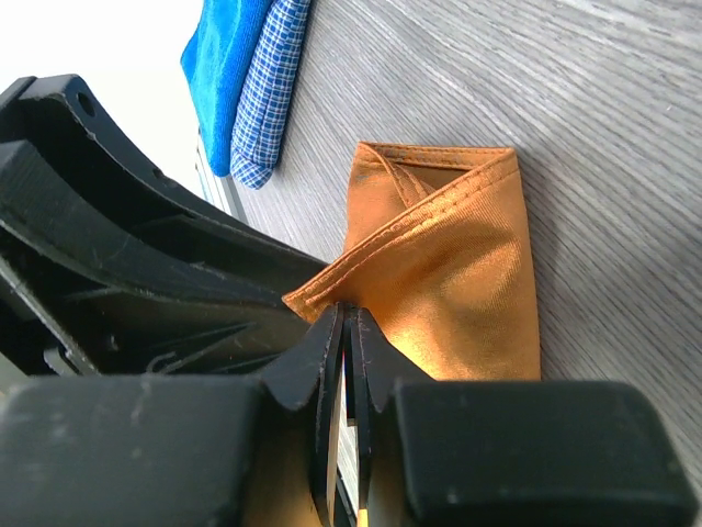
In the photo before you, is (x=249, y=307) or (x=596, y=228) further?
(x=249, y=307)

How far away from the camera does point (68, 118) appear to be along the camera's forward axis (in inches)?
4.83

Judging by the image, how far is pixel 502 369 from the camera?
0.129m

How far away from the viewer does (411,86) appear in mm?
177

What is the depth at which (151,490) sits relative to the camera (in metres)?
0.030

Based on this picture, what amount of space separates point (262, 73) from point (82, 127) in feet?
0.560

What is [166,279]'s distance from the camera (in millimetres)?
122

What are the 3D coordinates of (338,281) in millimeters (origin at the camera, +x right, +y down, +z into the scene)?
(-4, 6, 132)

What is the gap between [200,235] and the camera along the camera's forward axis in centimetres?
15.4

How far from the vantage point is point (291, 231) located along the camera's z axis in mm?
313

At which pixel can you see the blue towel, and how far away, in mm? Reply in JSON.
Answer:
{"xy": [236, 76], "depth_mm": 285}

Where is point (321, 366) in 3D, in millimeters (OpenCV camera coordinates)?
(-6, 21, 89)

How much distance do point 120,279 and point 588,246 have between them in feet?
0.406

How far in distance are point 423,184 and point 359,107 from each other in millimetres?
85

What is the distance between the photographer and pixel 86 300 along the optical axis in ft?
0.390

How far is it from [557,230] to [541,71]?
0.152 feet

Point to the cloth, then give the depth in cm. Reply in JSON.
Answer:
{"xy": [466, 273], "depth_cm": 12.8}

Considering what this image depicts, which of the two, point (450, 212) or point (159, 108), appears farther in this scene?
point (159, 108)

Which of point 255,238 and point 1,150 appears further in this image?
point 255,238
